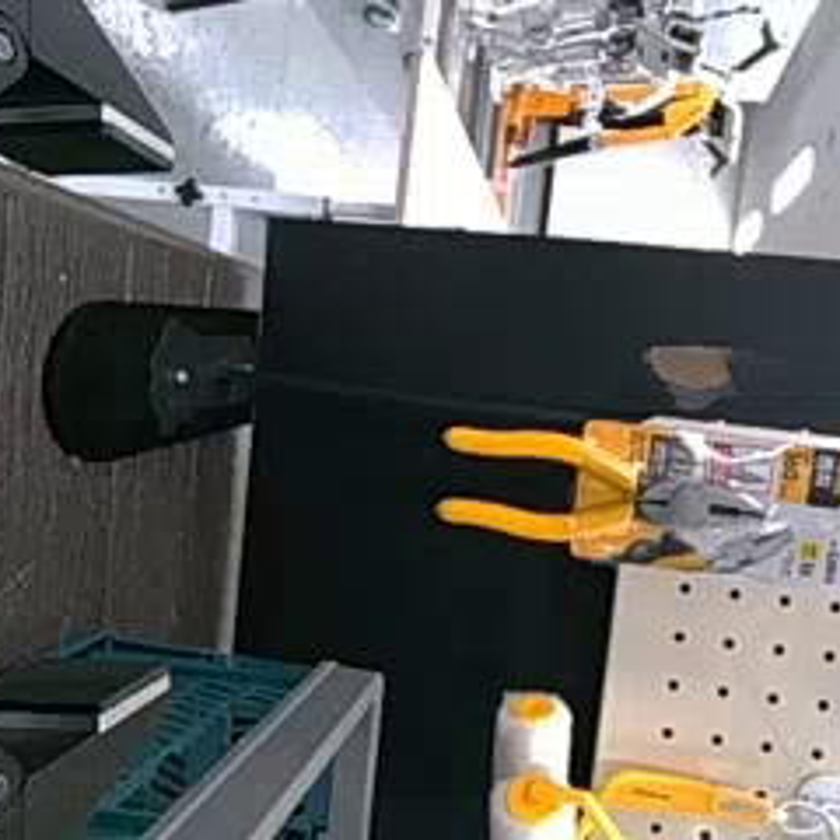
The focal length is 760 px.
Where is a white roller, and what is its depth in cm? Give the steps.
Position in the image: (533, 719)
Edges: (495, 735), (568, 739)
Size in the image = sqrt((568 - 495)^2 + (739 - 735)^2) = 73 px
Real size: about 4.1 cm
Depth = focal length * real size / size in the image = 760 * 4.1 / 73 = 42.7 cm
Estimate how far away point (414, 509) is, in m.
0.513
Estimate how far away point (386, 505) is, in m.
0.517
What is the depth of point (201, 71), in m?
1.498
